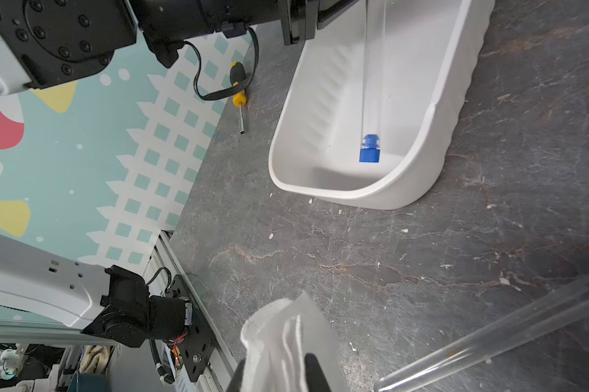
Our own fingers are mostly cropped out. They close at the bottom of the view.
The white tray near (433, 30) is located 12.5 in from the end effector's fingertips.
